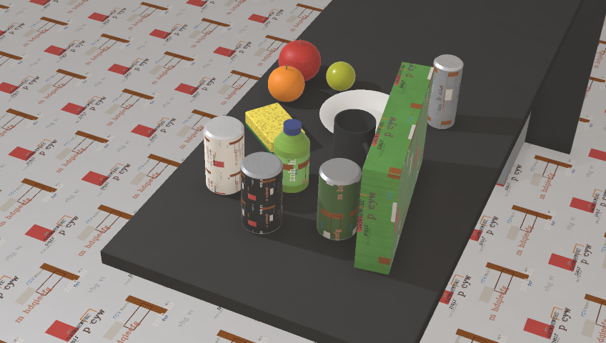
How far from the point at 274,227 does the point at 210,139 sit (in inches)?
6.90

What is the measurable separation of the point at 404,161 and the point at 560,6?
3.155 feet

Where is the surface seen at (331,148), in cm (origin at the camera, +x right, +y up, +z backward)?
(5.1, 4.0, -171.2)

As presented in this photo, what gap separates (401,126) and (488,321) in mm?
1308

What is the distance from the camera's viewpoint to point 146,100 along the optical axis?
3376 mm

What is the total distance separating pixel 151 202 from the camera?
5.196 ft

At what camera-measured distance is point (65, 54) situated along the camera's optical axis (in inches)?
141.58

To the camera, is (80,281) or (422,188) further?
(80,281)

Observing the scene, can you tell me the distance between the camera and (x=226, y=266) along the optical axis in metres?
1.47

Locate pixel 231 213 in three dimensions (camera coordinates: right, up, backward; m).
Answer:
(-0.117, -0.069, -1.568)

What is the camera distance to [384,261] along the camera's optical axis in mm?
1451

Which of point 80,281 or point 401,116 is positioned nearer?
point 401,116

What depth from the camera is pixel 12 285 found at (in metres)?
2.65

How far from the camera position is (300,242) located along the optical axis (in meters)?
1.52

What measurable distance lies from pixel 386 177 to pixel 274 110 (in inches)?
17.67

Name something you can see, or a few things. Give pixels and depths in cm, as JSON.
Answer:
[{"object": "bottle", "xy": [293, 156], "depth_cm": 156.4}, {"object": "can", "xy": [261, 192], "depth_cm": 147.1}]

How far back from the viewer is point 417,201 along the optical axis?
63.16 inches

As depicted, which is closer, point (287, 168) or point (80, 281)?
point (287, 168)
